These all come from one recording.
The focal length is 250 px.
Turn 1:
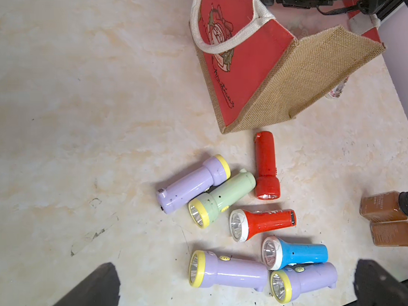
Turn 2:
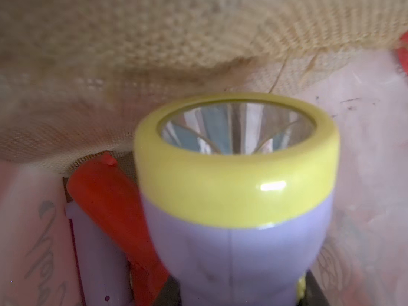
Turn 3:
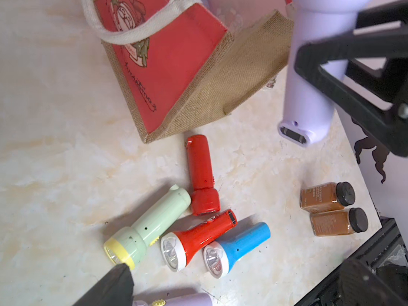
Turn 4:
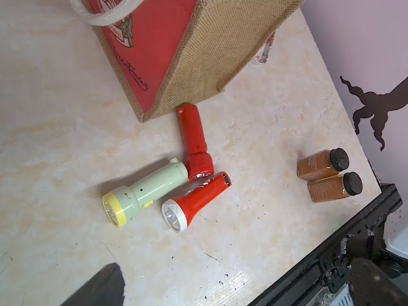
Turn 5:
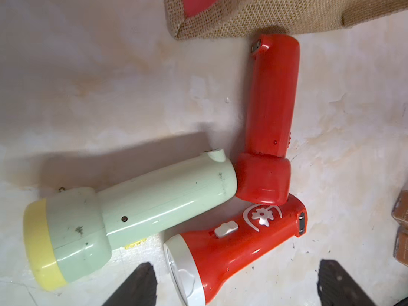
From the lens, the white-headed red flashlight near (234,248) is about 181 mm away.
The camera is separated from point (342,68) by 242 mm.
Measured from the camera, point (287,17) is 183 mm away.
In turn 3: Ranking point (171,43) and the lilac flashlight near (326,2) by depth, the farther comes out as point (171,43).
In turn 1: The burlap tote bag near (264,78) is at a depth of 341 mm.
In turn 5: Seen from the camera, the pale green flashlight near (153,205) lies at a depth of 154 mm.
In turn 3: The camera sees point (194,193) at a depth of 390 mm.
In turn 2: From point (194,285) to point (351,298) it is 161 mm.
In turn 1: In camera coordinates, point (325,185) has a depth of 516 mm.
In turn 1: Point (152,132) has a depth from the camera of 446 mm.
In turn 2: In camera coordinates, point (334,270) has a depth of 177 mm.
